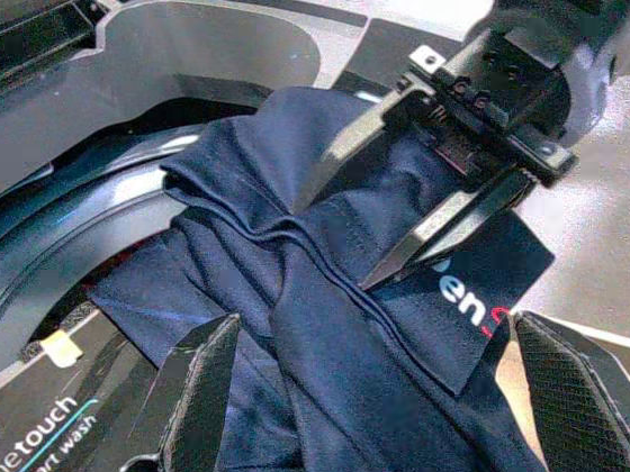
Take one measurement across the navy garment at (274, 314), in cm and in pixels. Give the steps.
Actual size ≈ 15.3 cm
Endpoints: (109, 315), (502, 313)
Size in pixels = √((502 − 109)² + (315 − 313)²) = 393 px
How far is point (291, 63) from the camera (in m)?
0.357
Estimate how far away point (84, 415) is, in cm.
15.5
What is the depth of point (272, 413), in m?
0.151
